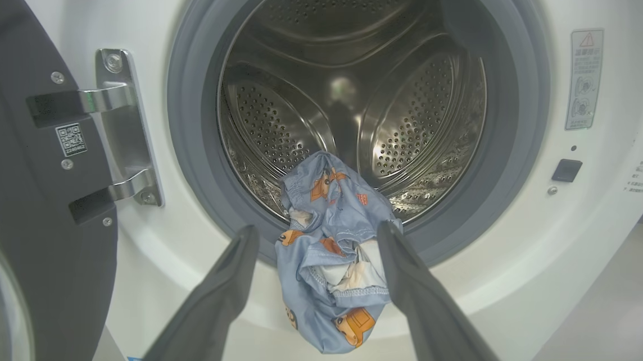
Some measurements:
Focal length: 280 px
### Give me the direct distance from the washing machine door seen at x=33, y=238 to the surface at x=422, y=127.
Looks like 628 mm.

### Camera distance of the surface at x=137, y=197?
Looks like 273 mm.

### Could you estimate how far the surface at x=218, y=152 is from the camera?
Somewhere near 298 mm.

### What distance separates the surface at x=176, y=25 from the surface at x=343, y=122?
They're about 420 mm apart.

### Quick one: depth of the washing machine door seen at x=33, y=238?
It's 174 mm away.

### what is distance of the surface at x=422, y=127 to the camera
The depth is 619 mm.

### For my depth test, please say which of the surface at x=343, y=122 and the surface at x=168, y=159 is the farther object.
The surface at x=343, y=122, I'd say.

